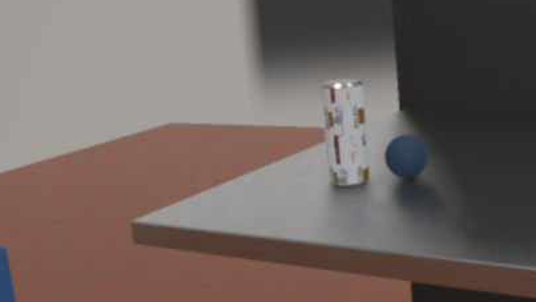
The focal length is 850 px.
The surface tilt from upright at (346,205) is 90 degrees.
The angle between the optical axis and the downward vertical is 78 degrees.
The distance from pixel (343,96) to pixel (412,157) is 4.7 inches.
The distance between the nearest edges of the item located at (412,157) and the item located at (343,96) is 0.9 inches.
